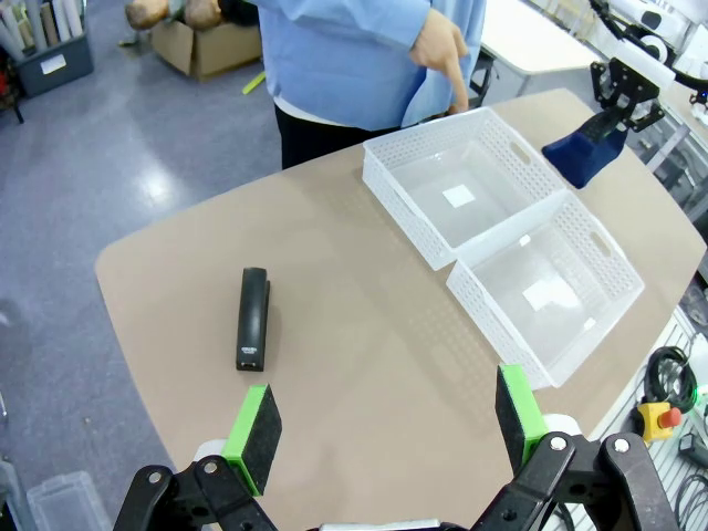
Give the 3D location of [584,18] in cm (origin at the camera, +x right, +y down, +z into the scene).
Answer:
(222.3, -246.7, 288.6)

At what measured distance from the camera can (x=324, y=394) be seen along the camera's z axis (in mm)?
460

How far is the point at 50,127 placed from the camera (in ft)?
5.690

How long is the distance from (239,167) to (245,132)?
241 mm

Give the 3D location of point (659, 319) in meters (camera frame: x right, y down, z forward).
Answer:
(0.585, 0.091, 0.613)

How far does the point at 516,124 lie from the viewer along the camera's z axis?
79.0 centimetres

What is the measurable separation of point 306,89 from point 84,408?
1.280 metres

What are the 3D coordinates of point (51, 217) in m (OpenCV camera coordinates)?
(-1.414, -0.254, 1.474)

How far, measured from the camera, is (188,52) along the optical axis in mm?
1847

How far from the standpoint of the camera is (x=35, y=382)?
112.5 centimetres

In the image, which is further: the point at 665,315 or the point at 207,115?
the point at 207,115

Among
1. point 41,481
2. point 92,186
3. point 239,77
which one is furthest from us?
point 239,77

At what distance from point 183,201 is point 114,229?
13.09 inches

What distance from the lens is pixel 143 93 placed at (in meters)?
1.945

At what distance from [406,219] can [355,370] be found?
226mm

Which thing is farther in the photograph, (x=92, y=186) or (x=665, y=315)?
(x=92, y=186)

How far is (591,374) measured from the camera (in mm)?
532

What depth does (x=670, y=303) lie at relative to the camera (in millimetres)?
639

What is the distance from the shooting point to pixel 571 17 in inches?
116.99

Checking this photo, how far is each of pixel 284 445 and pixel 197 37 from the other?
6.888 feet

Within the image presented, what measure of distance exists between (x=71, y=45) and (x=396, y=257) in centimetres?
255.1

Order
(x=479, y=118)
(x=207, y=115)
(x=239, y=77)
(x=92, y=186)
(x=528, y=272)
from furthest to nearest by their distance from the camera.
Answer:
(x=239, y=77) > (x=207, y=115) > (x=92, y=186) > (x=479, y=118) > (x=528, y=272)

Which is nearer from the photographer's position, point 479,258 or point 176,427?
point 176,427
